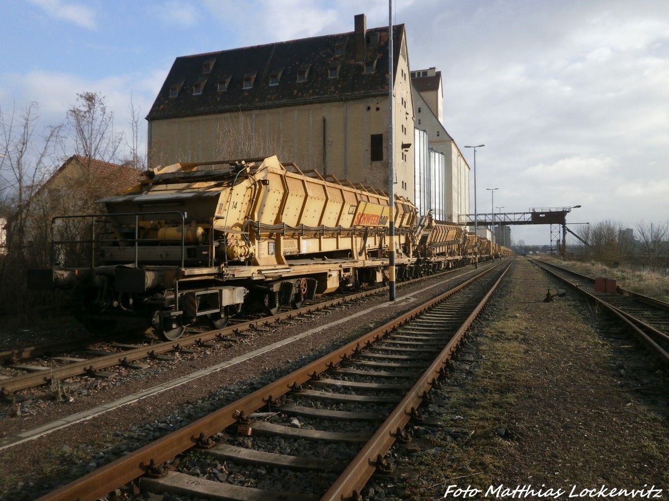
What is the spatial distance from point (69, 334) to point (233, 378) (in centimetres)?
481

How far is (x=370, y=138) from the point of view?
32.4m

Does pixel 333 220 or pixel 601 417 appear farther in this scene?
pixel 333 220

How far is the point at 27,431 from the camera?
4.26 meters

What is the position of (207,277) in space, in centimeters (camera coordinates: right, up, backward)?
(-210, -45, -779)

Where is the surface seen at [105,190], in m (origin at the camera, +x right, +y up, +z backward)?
(-6.21, 1.64, -12.80)

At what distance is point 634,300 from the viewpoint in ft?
54.0

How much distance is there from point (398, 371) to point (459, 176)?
239ft

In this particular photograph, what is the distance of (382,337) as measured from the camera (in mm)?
8305

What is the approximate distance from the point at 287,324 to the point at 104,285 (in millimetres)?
3739

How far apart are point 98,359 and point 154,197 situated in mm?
3147

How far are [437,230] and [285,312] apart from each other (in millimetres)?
16712

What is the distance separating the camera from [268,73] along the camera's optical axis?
36.5 m

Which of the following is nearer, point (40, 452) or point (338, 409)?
point (40, 452)

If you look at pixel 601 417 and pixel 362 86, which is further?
pixel 362 86

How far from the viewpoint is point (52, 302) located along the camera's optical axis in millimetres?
10727

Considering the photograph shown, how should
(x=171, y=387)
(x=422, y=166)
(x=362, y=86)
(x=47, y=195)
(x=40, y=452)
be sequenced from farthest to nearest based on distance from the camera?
(x=422, y=166) > (x=362, y=86) > (x=47, y=195) > (x=171, y=387) > (x=40, y=452)

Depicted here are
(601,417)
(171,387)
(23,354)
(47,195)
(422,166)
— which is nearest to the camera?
(601,417)

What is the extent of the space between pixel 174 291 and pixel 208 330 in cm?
191

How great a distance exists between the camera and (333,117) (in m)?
33.3

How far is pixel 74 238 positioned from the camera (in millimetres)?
11703

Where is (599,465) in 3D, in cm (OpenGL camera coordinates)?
(198, -161, -354)

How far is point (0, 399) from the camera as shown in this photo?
17.0ft
